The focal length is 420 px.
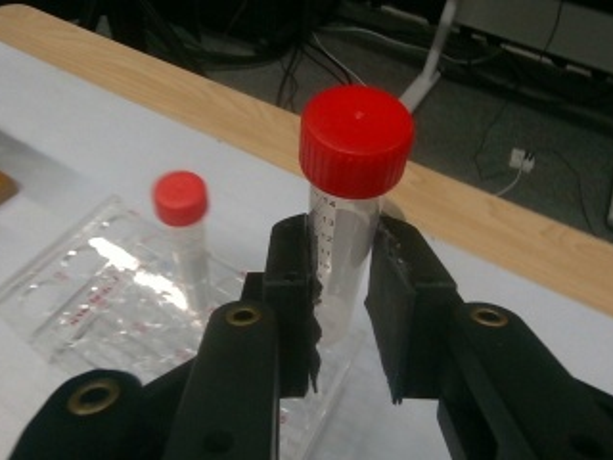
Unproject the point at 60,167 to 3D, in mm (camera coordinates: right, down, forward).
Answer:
(-200, -51, 333)

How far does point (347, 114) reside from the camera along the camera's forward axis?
0.207 feet

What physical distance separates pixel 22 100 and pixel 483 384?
1.499 feet

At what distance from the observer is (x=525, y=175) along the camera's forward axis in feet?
4.407

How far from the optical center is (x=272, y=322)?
0.068 metres

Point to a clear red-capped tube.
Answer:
(353, 206)

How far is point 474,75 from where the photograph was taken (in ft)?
5.577

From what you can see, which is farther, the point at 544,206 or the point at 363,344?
the point at 544,206

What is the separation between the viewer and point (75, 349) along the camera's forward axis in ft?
0.577

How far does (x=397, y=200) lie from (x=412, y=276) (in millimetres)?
307

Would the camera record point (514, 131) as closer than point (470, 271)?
No

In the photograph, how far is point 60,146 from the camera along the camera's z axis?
34.9cm

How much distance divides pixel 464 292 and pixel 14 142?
1.249 feet

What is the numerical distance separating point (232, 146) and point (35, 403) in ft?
0.777

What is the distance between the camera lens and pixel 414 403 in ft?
0.797

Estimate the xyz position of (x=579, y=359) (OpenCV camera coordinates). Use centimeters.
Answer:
(17.7, 8.4, 27.1)

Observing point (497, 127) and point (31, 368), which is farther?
point (497, 127)

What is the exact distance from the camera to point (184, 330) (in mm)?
186
